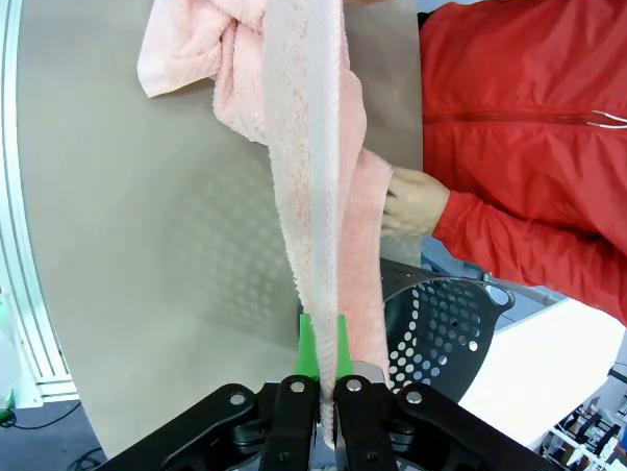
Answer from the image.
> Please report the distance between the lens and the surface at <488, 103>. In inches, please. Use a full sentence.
In this image, the depth of the surface at <488, 103> is roughly 17.2 in.
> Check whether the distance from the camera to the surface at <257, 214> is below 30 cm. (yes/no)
No
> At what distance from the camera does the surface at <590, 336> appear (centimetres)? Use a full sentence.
The z-distance from the camera to the surface at <590, 336> is 104.7 cm.
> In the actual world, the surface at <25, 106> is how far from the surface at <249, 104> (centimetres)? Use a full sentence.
The Euclidean distance from the surface at <25, 106> to the surface at <249, 104> measures 30.0 cm.
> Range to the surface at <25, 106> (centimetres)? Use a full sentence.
The depth of the surface at <25, 106> is 36.1 cm.
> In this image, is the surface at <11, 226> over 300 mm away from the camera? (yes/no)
Yes
